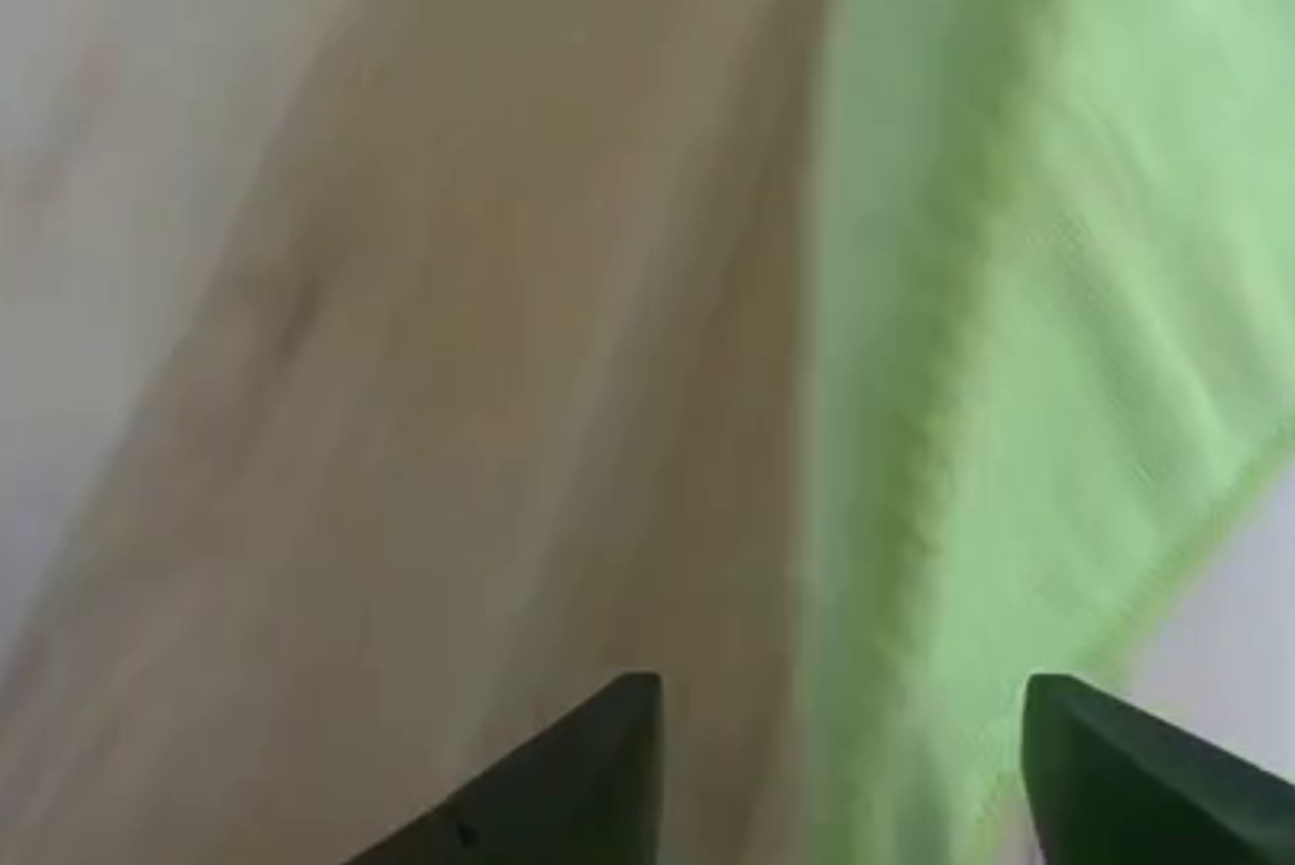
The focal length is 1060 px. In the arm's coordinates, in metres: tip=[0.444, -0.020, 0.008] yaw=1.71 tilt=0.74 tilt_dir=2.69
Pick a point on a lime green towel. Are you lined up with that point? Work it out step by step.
Lime green towel: pixel (1183, 137)
Where the gripper would land if it went straight down: (750, 719)
Gap right in the image ≈ 0.088 m
Gap up in the image ≈ 0.106 m
Image right, in the arm's axes = (cos(yaw), sin(yaw)) = (cos(1.71), sin(1.71)) = (-0.139, 0.990)
Image up, in the arm's axes = (-sin(yaw), cos(yaw)) = (-0.990, -0.139)
Move = gap right * image right + gap up * image up = 0.088 * (-0.139, 0.990) + 0.106 * (-0.990, -0.139) = (-0.117, 0.072) m
New position = tip + move = (0.444, -0.020) + (-0.117, 0.072) = (0.327, 0.052) m
Length of the move = sqrt((-0.117)^2 + 0.072^2) = 0.137 m
Lined up (within 0.02 m)? 0.137 >= 0.02, so no
